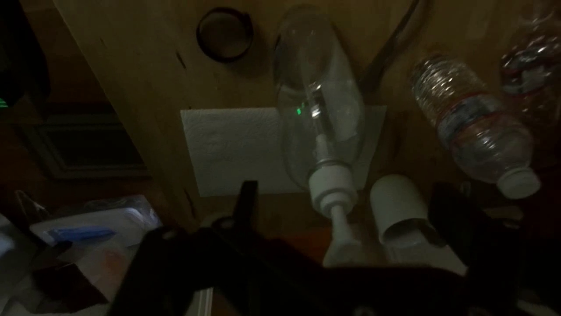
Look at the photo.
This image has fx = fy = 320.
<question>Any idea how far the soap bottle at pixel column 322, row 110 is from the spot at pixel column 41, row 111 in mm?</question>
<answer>483 mm</answer>
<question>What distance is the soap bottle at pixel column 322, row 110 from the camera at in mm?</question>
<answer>241 mm</answer>
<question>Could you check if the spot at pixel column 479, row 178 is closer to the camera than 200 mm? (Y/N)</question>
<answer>N</answer>
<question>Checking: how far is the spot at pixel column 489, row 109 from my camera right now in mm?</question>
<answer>308 mm</answer>
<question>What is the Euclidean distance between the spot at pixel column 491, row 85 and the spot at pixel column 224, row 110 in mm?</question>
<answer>357 mm</answer>
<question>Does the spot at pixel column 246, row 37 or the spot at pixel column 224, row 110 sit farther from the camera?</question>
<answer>the spot at pixel column 224, row 110</answer>
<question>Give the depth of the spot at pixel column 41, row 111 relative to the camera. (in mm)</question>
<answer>501 mm</answer>
